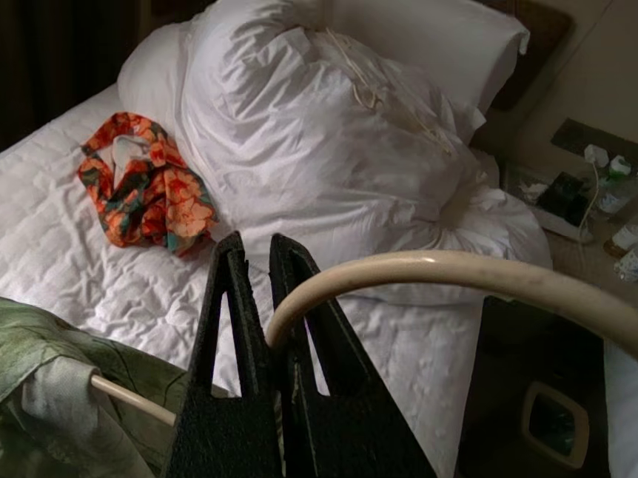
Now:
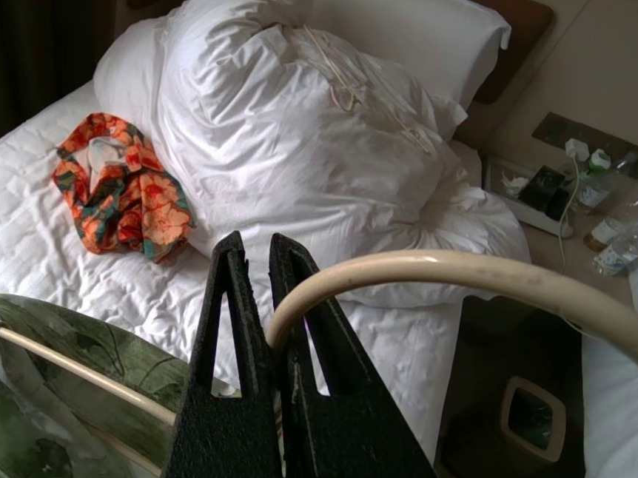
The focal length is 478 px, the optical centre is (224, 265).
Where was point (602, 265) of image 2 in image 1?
[623, 270]
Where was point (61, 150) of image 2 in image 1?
[85, 148]
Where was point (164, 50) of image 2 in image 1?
[188, 52]
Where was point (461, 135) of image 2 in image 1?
[479, 140]
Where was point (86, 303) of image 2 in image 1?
[110, 294]
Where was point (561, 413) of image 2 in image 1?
[583, 420]
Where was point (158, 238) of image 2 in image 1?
[182, 231]
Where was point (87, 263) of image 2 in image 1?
[111, 256]
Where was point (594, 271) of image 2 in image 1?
[615, 277]
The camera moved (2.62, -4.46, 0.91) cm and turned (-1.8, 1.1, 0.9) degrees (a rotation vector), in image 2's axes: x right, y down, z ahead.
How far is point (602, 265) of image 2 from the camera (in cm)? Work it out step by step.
Same point in image 1: (623, 270)
Lens distortion: too large to triangulate
Depth by eye ≈ 141.4 cm
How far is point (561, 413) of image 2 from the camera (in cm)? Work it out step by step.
Same point in image 1: (583, 420)
Lens distortion: small
With the camera's turn undone = (583, 420) rotated by (1.8, -1.1, -0.9) degrees = (568, 396)
Parallax in y = 396 - 413 = -17 px
Pixels from centre = 396 - 265 = 131 px
Depth = (focal length × move down - pixels from centre × move ahead) / parallax = (478 × (-4.46) - 131 × 0.91) / (-17) = (-2131.88 - 119.21) / (-17) = -2251.09 / (-17) = 132.4 cm
